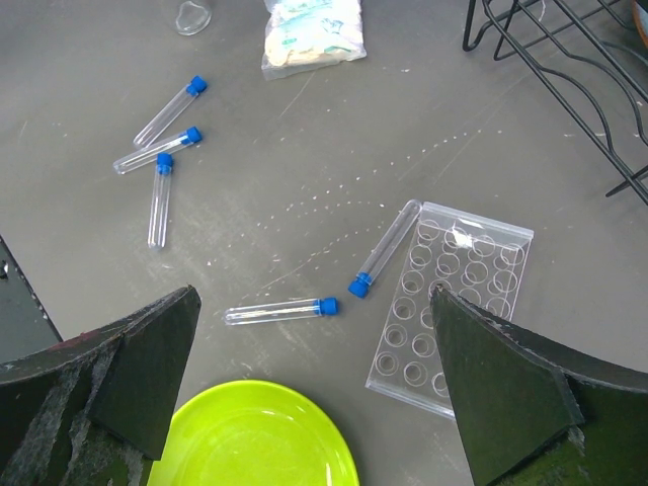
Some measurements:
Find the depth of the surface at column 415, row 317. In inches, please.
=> 11.4 inches.
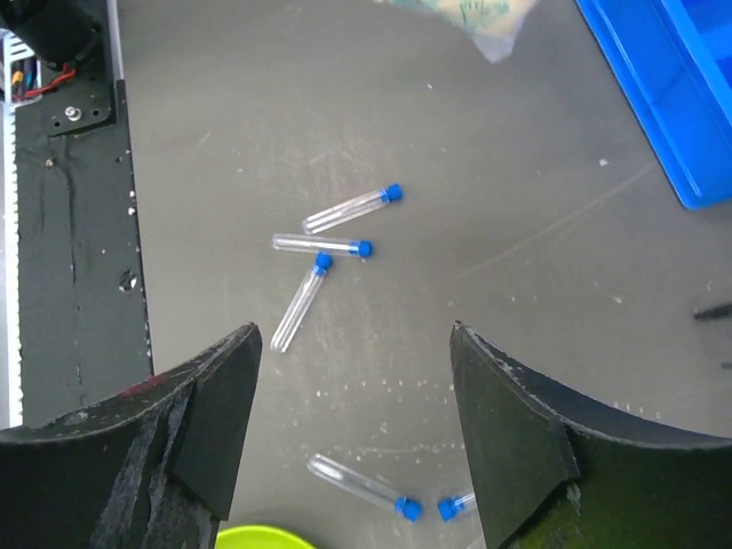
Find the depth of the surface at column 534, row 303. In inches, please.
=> 13.5 inches.
